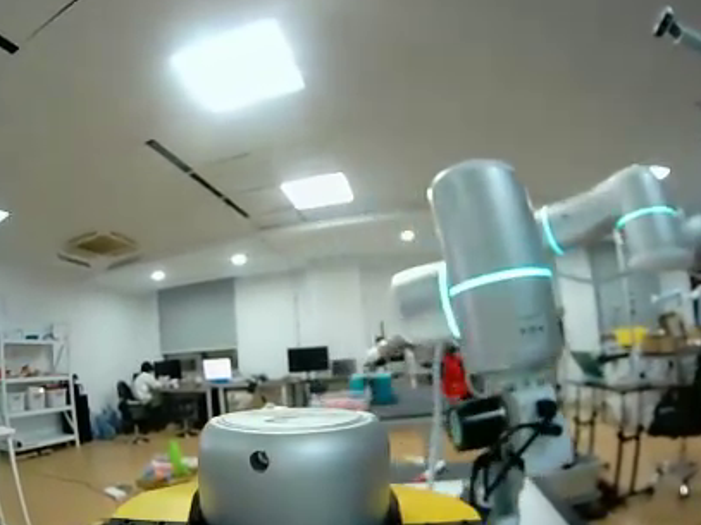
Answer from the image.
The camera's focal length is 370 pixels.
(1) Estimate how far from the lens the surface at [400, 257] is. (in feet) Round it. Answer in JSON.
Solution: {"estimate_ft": 17}
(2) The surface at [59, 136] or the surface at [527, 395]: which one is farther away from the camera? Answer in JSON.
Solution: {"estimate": "surface at [59, 136]"}
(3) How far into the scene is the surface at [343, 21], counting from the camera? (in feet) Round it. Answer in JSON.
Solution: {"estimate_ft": 5}
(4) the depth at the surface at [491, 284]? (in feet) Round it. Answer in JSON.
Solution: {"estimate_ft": 1}
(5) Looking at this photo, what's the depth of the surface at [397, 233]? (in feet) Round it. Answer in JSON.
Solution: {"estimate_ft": 15}
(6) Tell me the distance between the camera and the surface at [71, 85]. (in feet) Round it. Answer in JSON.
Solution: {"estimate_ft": 5}
